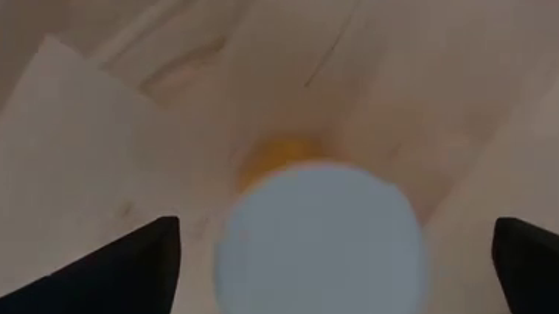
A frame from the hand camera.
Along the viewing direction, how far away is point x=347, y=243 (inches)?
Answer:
3.9 in
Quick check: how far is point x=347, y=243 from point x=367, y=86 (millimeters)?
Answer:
75 mm
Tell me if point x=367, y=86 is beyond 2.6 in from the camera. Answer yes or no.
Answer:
Yes
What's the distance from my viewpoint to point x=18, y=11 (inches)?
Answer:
5.8 in
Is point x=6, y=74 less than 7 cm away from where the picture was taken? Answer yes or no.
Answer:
No
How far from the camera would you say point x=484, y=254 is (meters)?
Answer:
0.176 m
